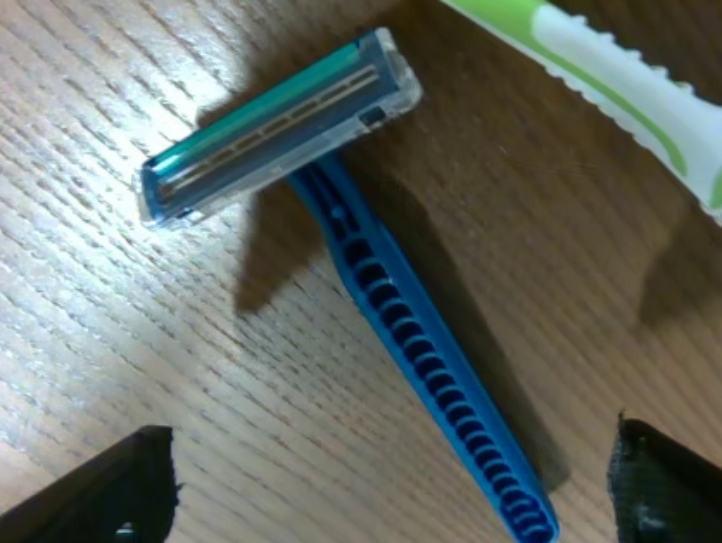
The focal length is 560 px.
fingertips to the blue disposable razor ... 1.4 cm to the left, 5.2 cm up, 0.7 cm forward.
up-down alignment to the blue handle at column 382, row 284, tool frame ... 2.4 cm up.
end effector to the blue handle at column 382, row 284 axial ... 1.5 cm.
